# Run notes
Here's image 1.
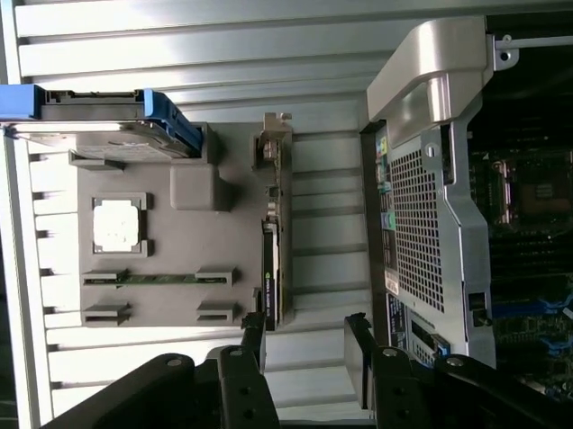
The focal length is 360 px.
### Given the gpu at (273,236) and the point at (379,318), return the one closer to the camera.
The gpu at (273,236)

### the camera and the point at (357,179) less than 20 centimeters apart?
No

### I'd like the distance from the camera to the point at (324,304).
36.8 centimeters

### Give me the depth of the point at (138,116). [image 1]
21.1 centimeters

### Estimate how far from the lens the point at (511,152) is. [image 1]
35.1 centimeters

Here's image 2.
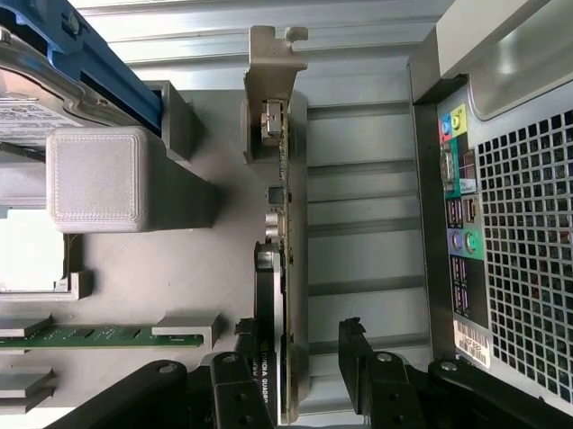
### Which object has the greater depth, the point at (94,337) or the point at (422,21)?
The point at (422,21)

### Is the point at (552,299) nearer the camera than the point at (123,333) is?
Yes

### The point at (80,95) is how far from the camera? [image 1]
21.0 centimeters

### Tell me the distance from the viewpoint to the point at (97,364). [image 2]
23.0 centimeters

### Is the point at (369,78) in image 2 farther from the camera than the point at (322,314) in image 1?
No

